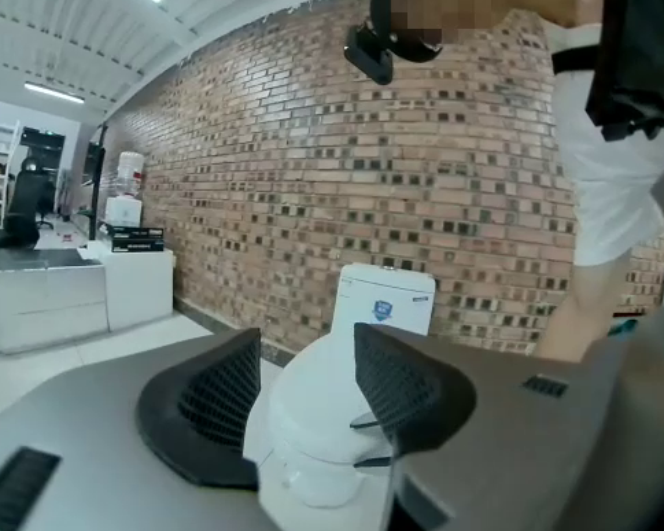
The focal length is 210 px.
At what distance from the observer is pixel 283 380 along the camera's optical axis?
18.94 inches

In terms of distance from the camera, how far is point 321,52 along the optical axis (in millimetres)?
815

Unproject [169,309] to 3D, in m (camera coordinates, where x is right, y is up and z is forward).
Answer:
(-1.208, -0.384, 1.313)

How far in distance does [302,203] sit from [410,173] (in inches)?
20.87

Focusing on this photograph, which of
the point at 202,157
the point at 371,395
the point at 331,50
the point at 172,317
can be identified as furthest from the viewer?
the point at 172,317

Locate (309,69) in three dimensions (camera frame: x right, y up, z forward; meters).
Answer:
(-0.103, 1.111, 0.855)

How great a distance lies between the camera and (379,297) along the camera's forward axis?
0.740 m

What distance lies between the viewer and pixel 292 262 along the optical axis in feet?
3.452

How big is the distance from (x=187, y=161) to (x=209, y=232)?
65.1 centimetres

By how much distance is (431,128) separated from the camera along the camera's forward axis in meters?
0.754

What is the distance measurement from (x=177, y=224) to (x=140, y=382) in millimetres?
1752

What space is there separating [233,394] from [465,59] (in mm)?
1363

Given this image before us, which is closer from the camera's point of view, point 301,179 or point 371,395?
point 371,395

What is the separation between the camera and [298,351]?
3.663 ft

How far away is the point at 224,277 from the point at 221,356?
131.4cm

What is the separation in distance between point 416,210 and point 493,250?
36.9 cm

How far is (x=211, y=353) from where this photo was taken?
71mm

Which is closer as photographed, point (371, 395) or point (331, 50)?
point (371, 395)

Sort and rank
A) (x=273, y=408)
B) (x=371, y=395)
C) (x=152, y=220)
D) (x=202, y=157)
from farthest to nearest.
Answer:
(x=152, y=220)
(x=202, y=157)
(x=273, y=408)
(x=371, y=395)

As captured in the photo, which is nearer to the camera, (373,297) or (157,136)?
(373,297)

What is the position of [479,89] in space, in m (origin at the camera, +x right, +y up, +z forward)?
(0.717, 0.759, 0.644)

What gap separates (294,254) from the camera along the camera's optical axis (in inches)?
41.13

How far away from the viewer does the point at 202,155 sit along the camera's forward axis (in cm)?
117.1
